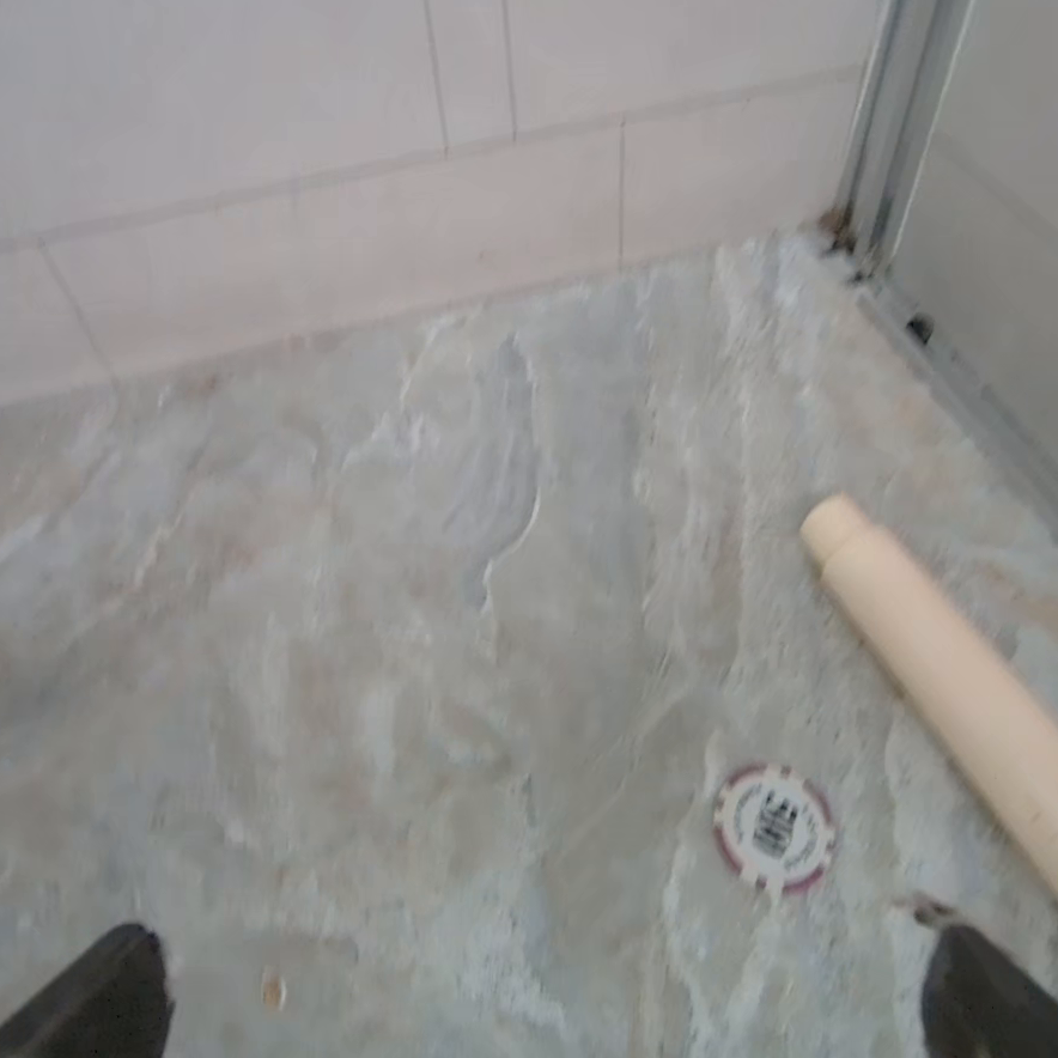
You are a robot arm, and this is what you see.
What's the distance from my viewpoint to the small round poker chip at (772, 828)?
The depth is 27.5 cm.
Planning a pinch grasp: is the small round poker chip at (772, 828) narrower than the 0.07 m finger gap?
yes
